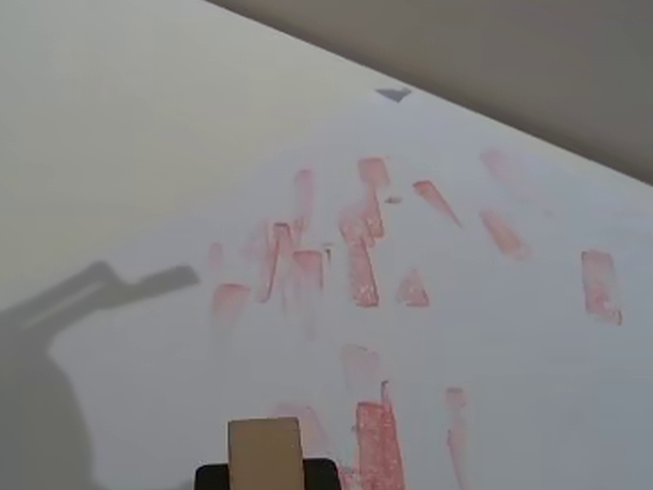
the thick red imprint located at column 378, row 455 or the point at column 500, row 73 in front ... the thick red imprint located at column 378, row 455
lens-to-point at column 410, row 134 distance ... 350 mm
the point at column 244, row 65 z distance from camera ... 385 mm
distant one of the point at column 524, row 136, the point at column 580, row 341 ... the point at column 524, row 136
